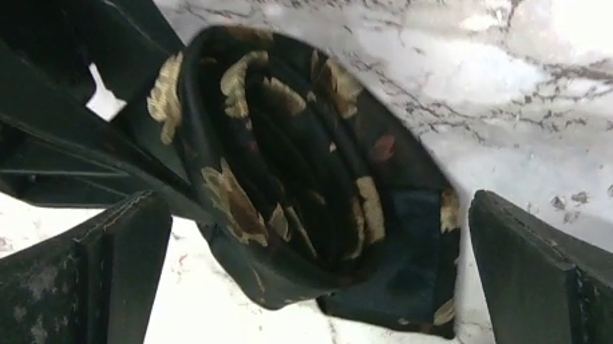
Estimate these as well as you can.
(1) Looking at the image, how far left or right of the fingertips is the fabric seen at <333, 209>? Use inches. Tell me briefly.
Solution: Something like 0.2 inches right.
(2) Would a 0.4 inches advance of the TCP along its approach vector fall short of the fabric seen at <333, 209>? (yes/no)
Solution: yes
